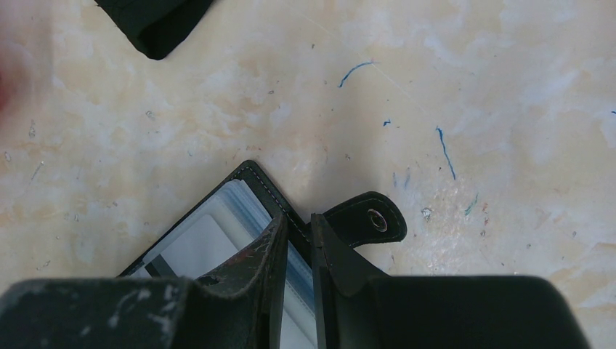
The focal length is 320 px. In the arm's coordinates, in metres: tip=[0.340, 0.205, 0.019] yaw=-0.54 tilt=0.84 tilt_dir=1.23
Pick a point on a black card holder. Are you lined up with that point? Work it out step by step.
Black card holder: at (366, 219)
Going straight down, the gripper lands at: (302, 217)
Error right in the image ≈ 0.031 m
Error up in the image ≈ 0.000 m
Image right, in the arm's axes = (cos(yaw), sin(yaw)) = (cos(-0.54), sin(-0.54)) = (0.858, -0.514)
Image up, in the arm's axes = (-sin(yaw), cos(yaw)) = (0.514, 0.858)
Move = error right · image right + error up · image up = 0.031 · (0.858, -0.514) + 0.000 · (0.514, 0.858) = (0.027, -0.016) m
Target = tip + move = (0.340, 0.205) + (0.027, -0.016) = (0.367, 0.189) m
Distance to move = √(0.027² + (-0.016)²) = 0.031 m
Lined up (within 0.02 m)? 0.031 ≥ 0.02, so no
